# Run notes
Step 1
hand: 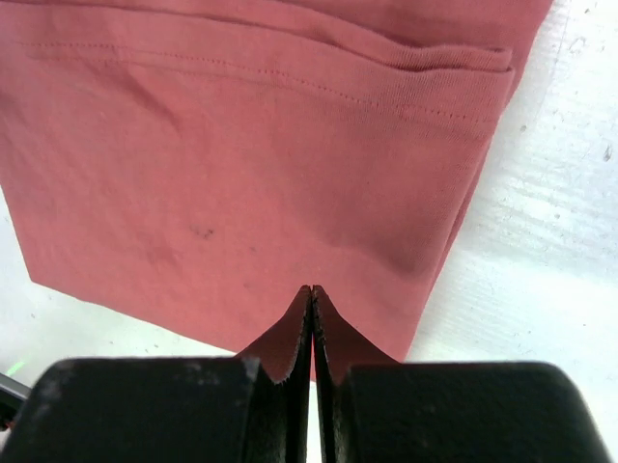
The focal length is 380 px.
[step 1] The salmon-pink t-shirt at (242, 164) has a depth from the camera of 16.8 centimetres.
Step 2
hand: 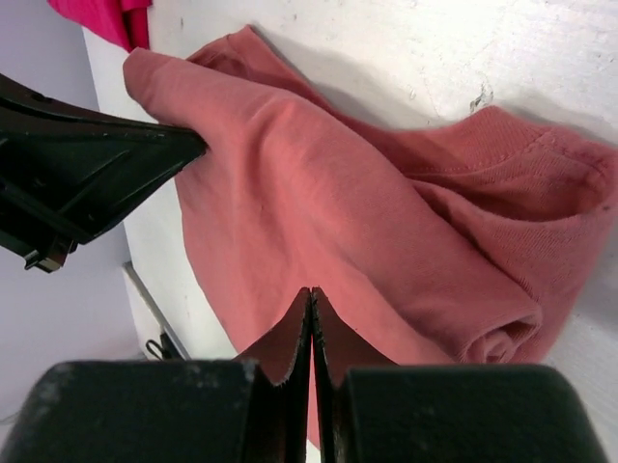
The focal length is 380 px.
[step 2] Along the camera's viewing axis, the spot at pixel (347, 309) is 17.1 centimetres out.
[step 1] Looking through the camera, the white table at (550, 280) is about 16.3 centimetres away.
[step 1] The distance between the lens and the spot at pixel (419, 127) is 12.9 centimetres.
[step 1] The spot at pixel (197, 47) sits 14.2 centimetres from the camera.
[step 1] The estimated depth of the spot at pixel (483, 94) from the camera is 11.5 centimetres.
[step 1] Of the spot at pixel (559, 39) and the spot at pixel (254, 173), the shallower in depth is the spot at pixel (559, 39).
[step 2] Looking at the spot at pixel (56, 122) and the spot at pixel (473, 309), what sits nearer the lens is the spot at pixel (473, 309).
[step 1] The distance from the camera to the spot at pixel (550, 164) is 13.9 centimetres.
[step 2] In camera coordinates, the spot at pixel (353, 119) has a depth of 17.7 centimetres.
